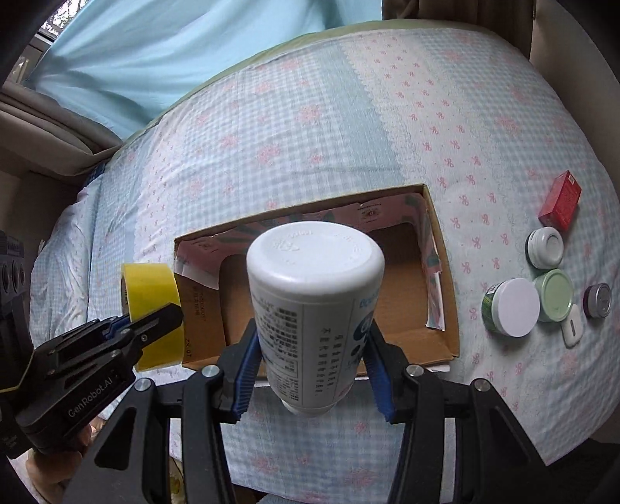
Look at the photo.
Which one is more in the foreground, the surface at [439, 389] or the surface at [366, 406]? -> The surface at [439, 389] and the surface at [366, 406] differ in depth, and the closer of them is the surface at [439, 389].
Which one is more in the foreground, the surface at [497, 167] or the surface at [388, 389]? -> The surface at [497, 167] and the surface at [388, 389] differ in depth, and the closer of them is the surface at [388, 389].
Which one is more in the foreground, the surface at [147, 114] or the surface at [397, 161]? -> The surface at [147, 114] and the surface at [397, 161] differ in depth, and the closer of them is the surface at [397, 161].
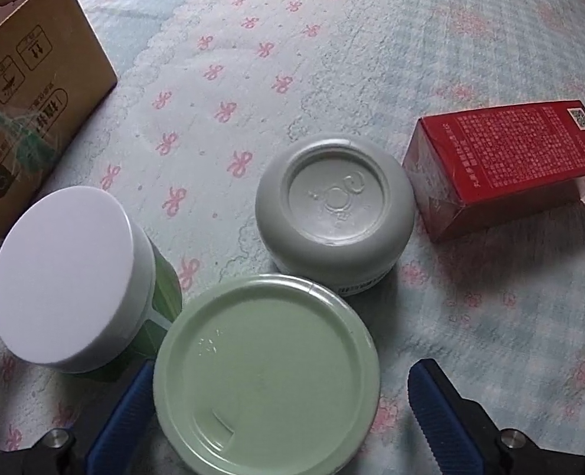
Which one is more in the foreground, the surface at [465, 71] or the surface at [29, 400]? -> The surface at [465, 71] and the surface at [29, 400] differ in depth, and the closer of them is the surface at [29, 400].
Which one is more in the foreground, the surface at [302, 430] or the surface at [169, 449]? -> The surface at [302, 430] and the surface at [169, 449] differ in depth, and the closer of them is the surface at [302, 430].
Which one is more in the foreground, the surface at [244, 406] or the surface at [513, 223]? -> The surface at [244, 406] and the surface at [513, 223] differ in depth, and the closer of them is the surface at [244, 406].
